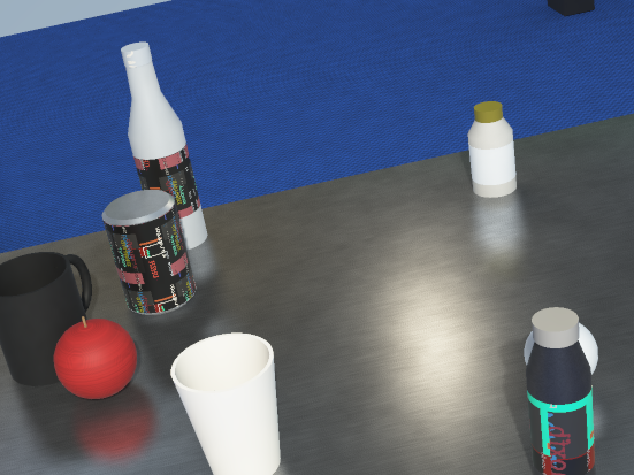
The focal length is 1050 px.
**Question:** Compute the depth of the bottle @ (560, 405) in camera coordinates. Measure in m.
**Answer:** 0.708 metres

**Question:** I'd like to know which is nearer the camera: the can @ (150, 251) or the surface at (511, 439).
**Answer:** The surface at (511, 439)

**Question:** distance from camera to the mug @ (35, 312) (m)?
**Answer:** 0.939 metres

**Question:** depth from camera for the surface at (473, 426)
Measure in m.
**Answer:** 0.827 metres

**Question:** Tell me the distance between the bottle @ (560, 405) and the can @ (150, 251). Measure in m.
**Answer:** 0.462 metres

